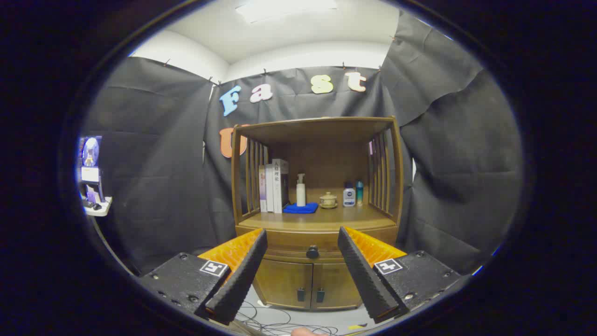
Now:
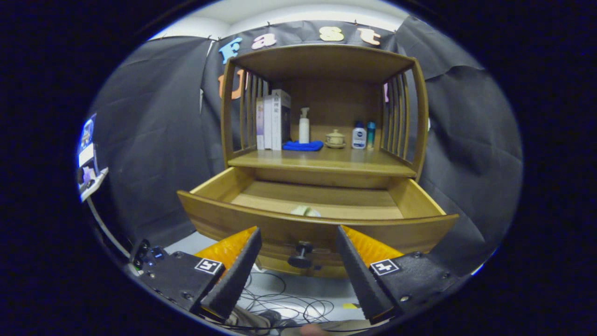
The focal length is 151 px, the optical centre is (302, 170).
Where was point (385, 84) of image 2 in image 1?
[370, 142]
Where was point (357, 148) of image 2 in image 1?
[348, 206]
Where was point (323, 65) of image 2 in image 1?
[315, 134]
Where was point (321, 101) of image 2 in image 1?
[314, 165]
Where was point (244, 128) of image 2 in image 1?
[249, 192]
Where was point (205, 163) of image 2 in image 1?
[207, 215]
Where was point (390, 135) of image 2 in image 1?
[375, 190]
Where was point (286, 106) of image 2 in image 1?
[284, 173]
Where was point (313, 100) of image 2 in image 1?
[308, 163]
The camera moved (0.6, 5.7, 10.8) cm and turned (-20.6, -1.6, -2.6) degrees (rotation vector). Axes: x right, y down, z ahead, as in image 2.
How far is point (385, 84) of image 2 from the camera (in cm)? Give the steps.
In image 1: (370, 142)
Lens distortion: too large to triangulate
Depth by eye ≈ 47.0 cm
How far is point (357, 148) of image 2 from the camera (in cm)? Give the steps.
In image 1: (348, 206)
Lens distortion: too large to triangulate
Depth by eye ≈ 62.0 cm
